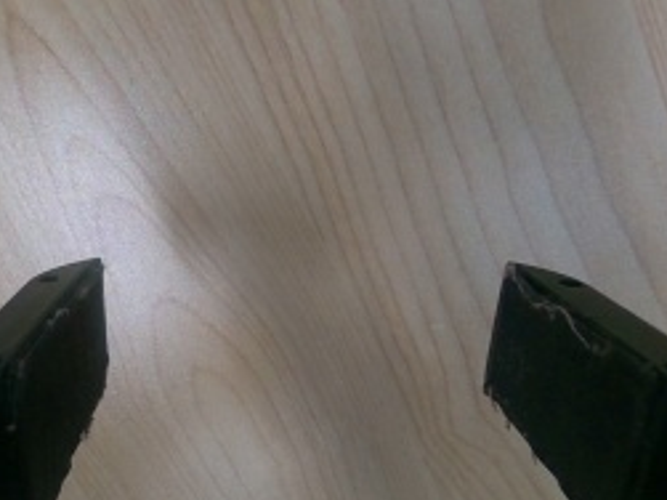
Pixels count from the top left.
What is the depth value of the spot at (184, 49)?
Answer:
It's roughly 13.2 cm from the lens.
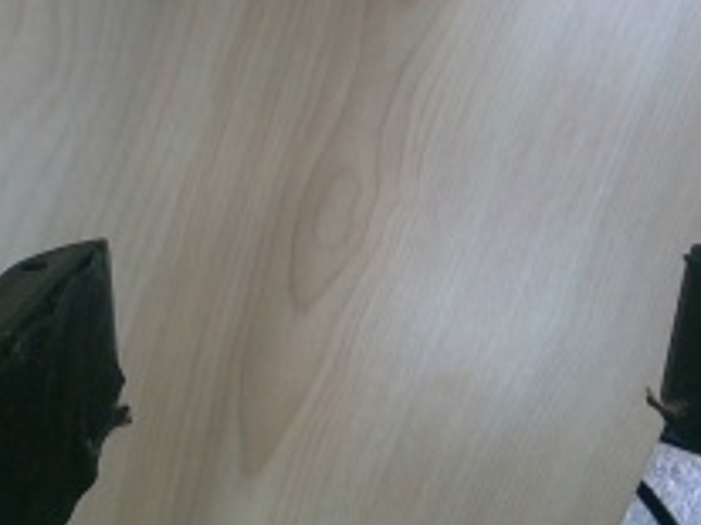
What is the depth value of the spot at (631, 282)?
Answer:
It's roughly 23.3 cm from the lens.
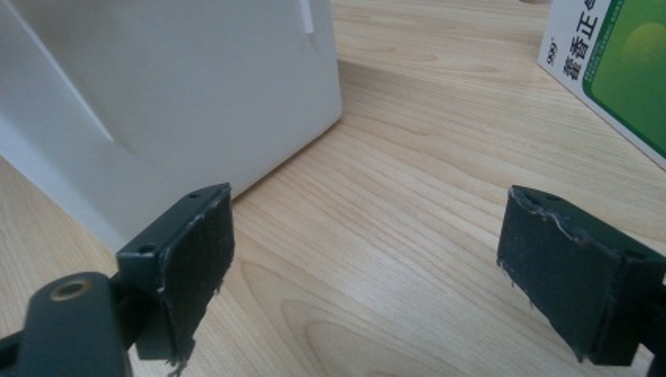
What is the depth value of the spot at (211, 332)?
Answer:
It's roughly 13.7 cm from the lens.
